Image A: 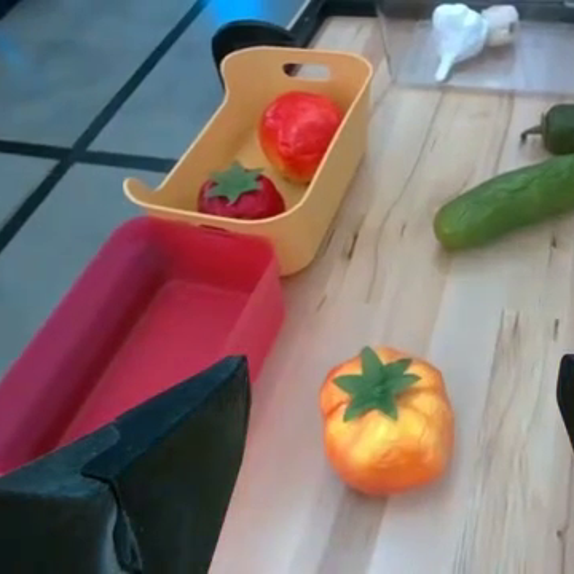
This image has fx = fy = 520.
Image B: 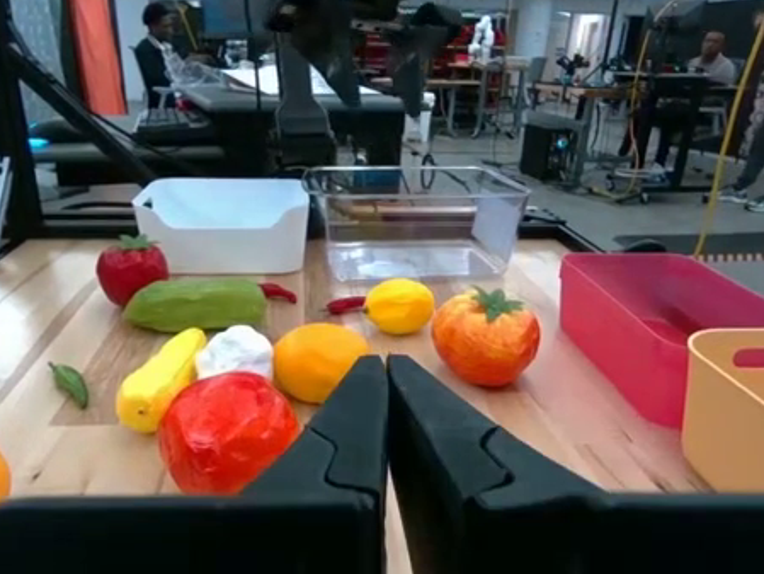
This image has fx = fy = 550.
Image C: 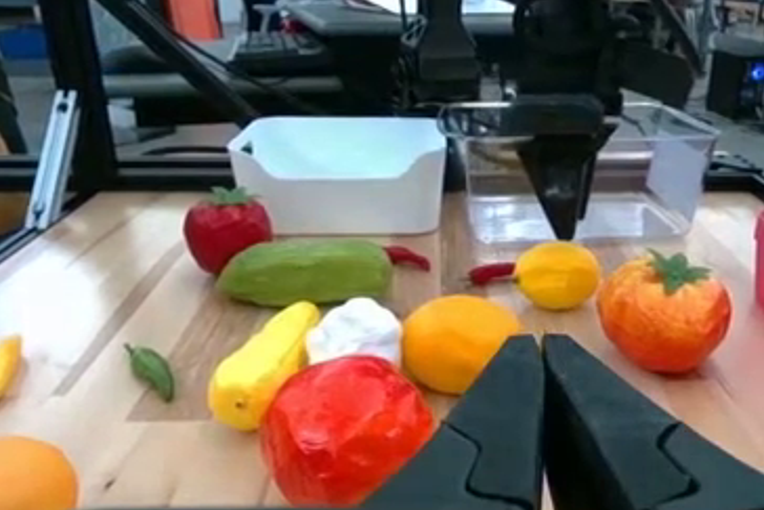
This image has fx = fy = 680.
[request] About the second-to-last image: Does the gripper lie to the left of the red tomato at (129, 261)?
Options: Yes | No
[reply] No
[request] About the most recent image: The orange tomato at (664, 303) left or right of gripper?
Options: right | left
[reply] right
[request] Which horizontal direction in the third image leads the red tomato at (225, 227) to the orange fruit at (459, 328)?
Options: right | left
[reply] right
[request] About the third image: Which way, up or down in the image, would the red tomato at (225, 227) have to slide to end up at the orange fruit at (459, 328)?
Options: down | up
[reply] down
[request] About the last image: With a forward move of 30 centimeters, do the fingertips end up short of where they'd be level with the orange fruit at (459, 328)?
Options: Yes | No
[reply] No
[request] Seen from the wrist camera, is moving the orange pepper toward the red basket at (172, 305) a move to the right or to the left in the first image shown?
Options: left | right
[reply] left
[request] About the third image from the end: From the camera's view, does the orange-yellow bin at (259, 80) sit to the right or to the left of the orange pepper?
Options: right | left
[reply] left
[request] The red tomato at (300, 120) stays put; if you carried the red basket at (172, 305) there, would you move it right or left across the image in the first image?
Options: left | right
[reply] right
